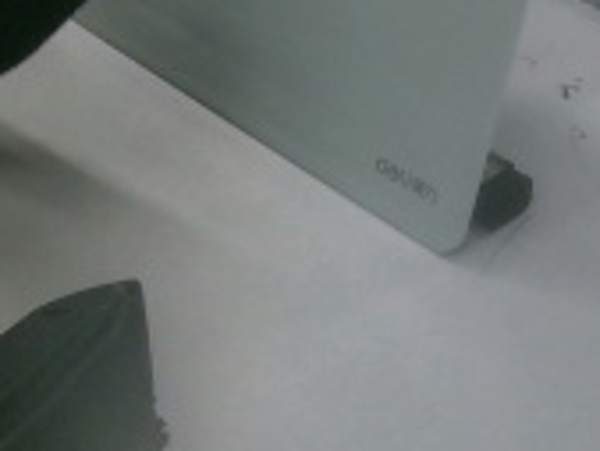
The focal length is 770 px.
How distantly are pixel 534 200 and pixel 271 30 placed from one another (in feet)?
0.30

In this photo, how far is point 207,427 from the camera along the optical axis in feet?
0.55

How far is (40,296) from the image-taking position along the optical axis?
20.6 centimetres

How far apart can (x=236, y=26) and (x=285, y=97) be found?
30 millimetres

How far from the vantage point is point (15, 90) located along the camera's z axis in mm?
290

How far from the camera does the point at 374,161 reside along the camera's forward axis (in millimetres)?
207

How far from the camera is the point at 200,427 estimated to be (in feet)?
0.55

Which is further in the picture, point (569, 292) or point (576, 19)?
point (576, 19)

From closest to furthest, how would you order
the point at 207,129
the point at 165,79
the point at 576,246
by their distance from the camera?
the point at 576,246
the point at 207,129
the point at 165,79

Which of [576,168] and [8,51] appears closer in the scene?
[8,51]

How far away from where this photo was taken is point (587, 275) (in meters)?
0.18

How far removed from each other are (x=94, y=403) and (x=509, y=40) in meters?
0.13

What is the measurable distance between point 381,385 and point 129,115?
5.61 inches

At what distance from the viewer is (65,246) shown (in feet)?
0.72

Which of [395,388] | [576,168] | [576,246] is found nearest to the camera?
[395,388]

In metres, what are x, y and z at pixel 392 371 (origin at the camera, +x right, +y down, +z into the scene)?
(0.021, 0.032, 0.170)

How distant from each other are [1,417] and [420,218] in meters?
0.14

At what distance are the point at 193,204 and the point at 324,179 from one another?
0.123 feet

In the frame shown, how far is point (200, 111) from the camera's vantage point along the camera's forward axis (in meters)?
0.26

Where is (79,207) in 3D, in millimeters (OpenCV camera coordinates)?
(-61, -5, 232)

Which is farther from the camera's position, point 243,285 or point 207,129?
point 207,129

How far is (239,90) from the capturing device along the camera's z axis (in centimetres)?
24.9

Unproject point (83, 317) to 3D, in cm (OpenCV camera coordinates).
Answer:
(-2.1, 0.9, 8.0)
